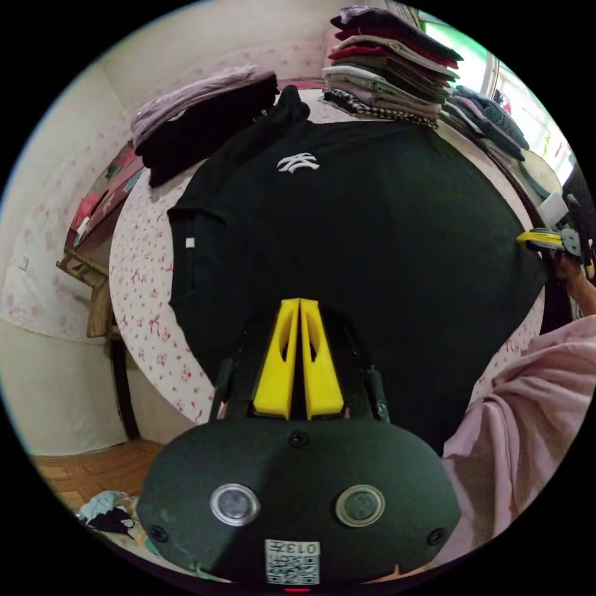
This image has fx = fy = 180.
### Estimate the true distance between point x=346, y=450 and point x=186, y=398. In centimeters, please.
20.7 cm.

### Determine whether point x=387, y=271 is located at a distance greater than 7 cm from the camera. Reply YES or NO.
YES.

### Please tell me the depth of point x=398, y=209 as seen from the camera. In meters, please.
0.203 m.

